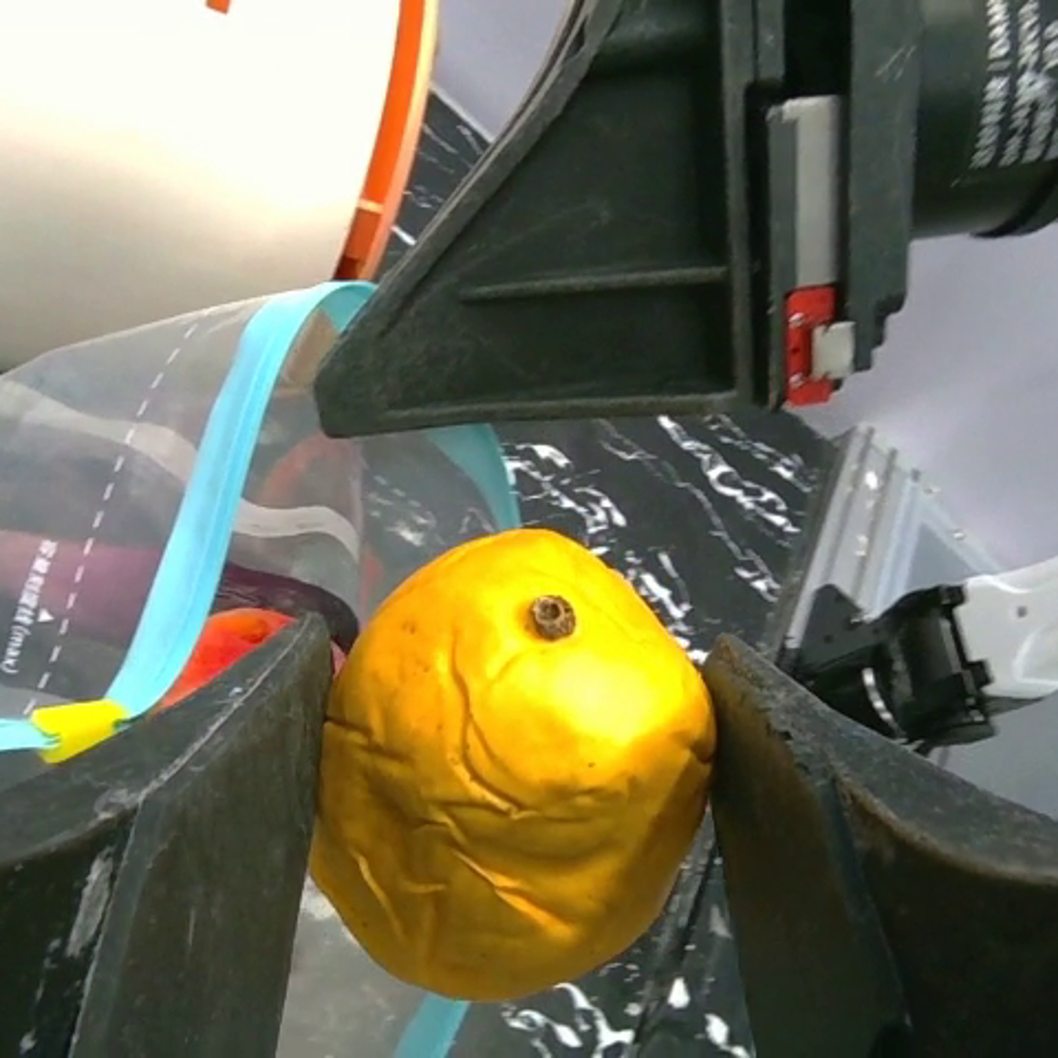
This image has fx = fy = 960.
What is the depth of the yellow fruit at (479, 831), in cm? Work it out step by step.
Physical size: about 5.9 cm
Edge pixels: (405, 980), (609, 572)
Size in pixels = sqrt((609 - 405)^2 + (980 - 572)^2) = 456 px
Distance from the camera = focal length * physical size / size in pixels = 960 * 5.9 / 456 = 12.4 cm
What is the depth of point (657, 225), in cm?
16.4
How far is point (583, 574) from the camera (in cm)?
13.0
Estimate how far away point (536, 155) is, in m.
0.16
